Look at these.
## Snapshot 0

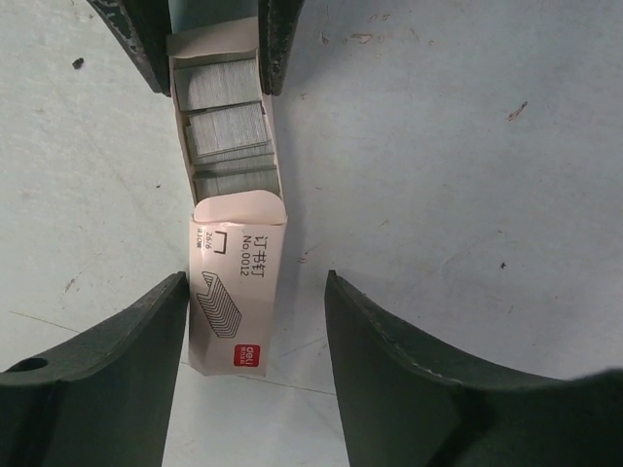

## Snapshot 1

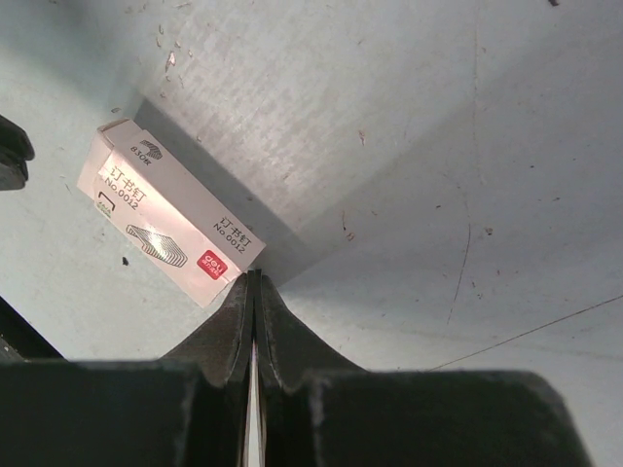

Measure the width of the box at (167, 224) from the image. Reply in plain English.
Around 3.0 centimetres, I'd say.
